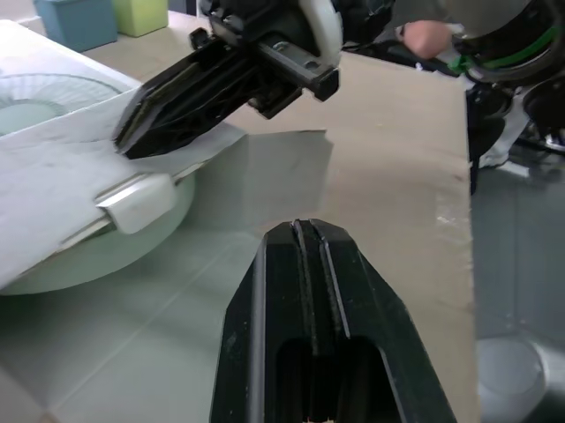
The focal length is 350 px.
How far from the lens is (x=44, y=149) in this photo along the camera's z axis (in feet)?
0.507

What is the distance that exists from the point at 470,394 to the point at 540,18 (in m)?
0.231

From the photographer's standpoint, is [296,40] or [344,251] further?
[296,40]

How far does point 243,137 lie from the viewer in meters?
0.196

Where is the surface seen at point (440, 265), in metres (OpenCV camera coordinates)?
(0.121, 0.040, 0.269)

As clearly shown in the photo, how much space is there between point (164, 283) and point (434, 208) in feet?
0.795

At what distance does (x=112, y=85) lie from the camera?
20.8 centimetres

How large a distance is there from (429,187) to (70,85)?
0.310 meters

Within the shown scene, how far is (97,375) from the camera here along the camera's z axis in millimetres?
176

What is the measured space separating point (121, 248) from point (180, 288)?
60 millimetres

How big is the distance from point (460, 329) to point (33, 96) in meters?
0.293

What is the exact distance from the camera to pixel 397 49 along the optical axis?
910 mm

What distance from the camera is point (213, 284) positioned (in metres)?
0.224

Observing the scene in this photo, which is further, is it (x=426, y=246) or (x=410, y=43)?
(x=410, y=43)

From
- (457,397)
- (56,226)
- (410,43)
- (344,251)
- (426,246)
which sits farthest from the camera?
(410,43)

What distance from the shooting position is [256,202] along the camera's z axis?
0.239 metres

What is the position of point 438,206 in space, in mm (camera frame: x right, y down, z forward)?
(144, -7, 325)

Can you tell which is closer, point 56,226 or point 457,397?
point 56,226

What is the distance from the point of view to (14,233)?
123 mm

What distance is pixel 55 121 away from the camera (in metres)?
0.167

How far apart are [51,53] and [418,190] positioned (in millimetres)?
314

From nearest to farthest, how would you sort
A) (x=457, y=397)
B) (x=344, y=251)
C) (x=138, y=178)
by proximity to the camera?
(x=344, y=251) → (x=138, y=178) → (x=457, y=397)

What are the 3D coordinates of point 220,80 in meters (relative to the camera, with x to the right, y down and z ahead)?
(-0.029, -0.061, 0.159)
